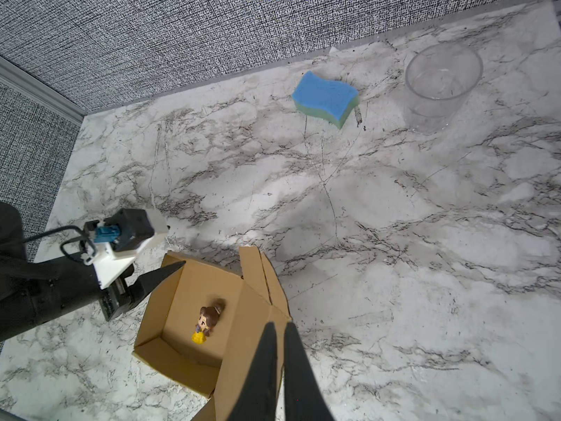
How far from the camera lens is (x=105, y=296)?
280 millimetres

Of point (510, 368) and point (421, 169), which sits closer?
point (510, 368)

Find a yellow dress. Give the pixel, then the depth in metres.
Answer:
(198, 338), 0.382 metres

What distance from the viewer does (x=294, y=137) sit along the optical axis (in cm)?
44.6

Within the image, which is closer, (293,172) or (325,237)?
(325,237)

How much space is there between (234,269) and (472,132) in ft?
1.392

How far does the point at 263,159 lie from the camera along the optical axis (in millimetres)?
456

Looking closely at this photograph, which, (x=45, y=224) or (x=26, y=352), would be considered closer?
(x=26, y=352)

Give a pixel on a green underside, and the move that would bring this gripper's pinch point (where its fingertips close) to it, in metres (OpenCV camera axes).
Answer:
[319, 112], offset (0.072, -0.214, 0.322)

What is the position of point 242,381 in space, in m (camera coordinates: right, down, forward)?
(-0.034, 0.142, 0.216)

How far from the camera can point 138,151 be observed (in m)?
0.592

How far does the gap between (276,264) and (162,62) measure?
54.9 centimetres

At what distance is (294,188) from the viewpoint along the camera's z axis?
41.8 cm

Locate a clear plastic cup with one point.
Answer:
(442, 83)

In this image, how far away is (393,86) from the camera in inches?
15.91

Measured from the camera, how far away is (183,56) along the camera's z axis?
1.834 feet

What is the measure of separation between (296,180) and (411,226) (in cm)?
19.3

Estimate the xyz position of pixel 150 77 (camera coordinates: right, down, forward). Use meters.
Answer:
(-0.352, -0.337, 0.625)

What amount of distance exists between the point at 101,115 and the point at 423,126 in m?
0.840

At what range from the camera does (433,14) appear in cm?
42.6
